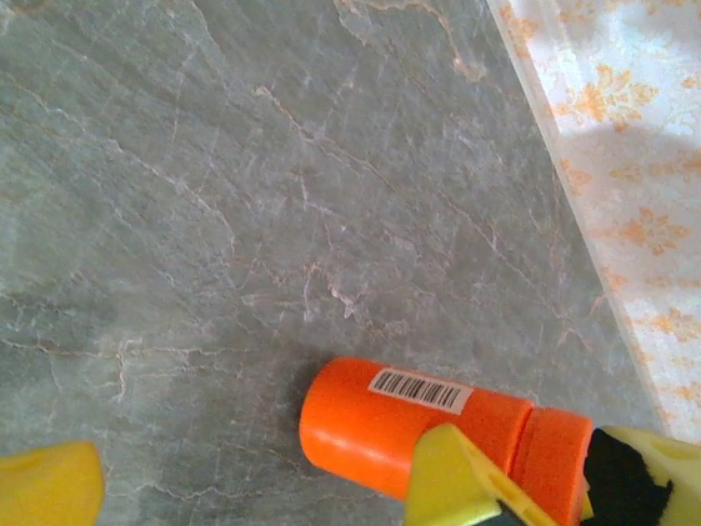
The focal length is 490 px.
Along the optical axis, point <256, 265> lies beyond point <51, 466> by 5.2 in.
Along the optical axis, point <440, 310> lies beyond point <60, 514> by 8.8 in.
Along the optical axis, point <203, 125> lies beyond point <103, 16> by 1.0 in.
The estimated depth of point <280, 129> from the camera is 8.4 in.
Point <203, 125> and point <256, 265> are 2.4 in apart.
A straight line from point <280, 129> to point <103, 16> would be 3.0 in long.
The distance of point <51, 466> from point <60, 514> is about 0.3 in.
